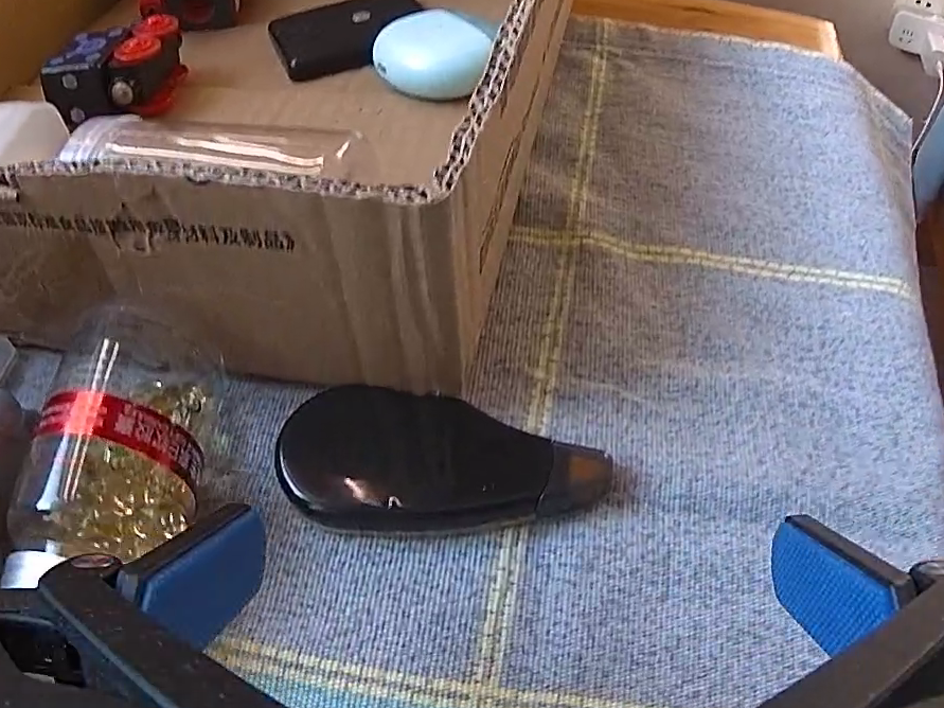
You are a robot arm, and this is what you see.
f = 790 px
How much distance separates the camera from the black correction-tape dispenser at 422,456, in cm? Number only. 19.8
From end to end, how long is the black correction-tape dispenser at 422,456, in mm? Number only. 88
